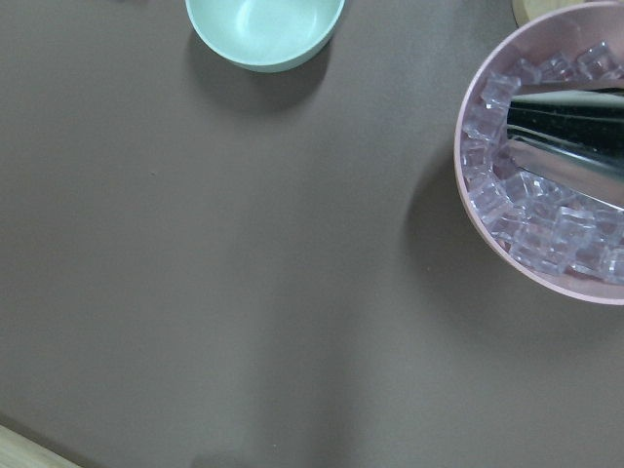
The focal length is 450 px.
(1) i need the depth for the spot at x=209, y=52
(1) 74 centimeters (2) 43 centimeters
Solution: 2
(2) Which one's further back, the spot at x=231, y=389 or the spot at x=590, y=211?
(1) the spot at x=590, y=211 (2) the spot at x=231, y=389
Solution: 2
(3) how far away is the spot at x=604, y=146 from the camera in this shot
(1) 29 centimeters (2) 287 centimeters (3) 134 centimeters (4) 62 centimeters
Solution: 1
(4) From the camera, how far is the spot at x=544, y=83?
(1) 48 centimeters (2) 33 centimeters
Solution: 2
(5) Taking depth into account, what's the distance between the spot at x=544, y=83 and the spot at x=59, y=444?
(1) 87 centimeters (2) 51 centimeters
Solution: 2
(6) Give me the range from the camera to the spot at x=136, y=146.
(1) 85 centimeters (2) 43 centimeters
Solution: 2
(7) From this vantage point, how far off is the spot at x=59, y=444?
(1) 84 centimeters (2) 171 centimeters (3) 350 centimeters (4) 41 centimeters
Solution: 4
